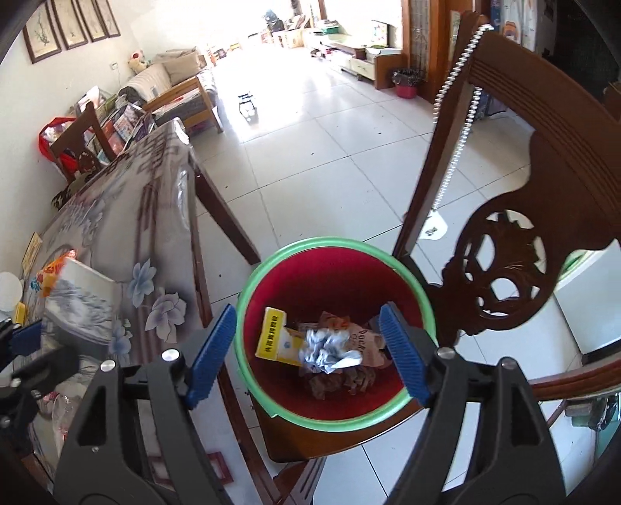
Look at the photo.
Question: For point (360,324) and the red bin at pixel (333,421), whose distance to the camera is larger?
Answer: The farther one is point (360,324).

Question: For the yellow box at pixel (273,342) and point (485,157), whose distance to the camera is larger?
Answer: The farther one is point (485,157).

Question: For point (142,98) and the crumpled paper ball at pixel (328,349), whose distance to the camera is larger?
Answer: The farther one is point (142,98).

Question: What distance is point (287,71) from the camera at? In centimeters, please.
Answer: Depth: 258.6 centimeters.

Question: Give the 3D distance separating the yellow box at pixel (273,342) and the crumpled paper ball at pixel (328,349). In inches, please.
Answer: approx 2.9 inches

